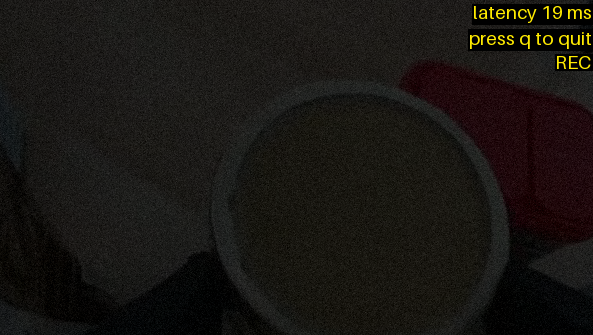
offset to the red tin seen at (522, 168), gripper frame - Right 5 cm, up 1 cm, forward 4 cm
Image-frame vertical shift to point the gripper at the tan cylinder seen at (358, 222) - Up
